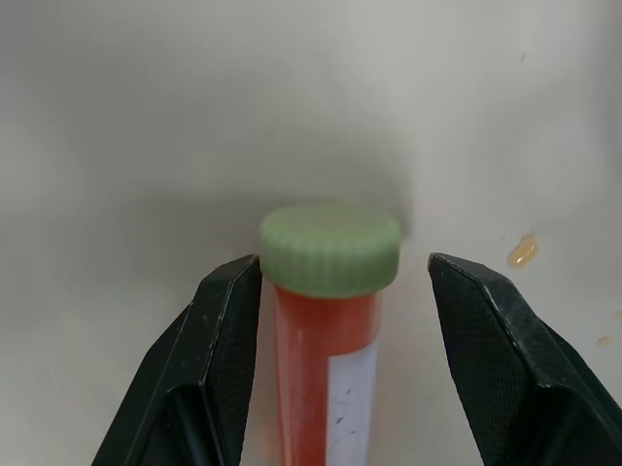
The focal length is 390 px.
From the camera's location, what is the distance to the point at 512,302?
0.071m

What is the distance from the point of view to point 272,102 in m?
0.095

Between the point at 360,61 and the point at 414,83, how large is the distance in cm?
1.5

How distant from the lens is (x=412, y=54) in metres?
0.093

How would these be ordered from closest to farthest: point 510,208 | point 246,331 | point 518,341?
1. point 518,341
2. point 246,331
3. point 510,208

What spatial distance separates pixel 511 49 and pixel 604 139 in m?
0.037

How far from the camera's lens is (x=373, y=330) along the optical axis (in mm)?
97

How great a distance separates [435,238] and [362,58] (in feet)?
0.169

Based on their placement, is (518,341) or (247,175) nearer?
(518,341)

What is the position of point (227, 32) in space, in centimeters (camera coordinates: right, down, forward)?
(-2.0, -4.8, 8.9)

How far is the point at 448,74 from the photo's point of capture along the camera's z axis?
0.095 meters

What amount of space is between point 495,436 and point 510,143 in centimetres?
7.2

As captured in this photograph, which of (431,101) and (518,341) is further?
(431,101)

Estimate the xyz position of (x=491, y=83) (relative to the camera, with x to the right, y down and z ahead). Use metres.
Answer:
(0.045, -0.039, 0.096)

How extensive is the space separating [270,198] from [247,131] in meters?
0.018

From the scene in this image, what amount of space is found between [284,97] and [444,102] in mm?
41

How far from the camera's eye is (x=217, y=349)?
64 mm

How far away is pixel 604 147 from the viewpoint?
102mm

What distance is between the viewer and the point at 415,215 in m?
0.105

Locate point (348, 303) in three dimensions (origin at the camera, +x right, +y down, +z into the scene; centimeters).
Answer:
(0.8, 1.5, 8.5)

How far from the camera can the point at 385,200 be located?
0.339ft

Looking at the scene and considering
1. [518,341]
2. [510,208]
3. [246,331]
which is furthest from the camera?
[510,208]
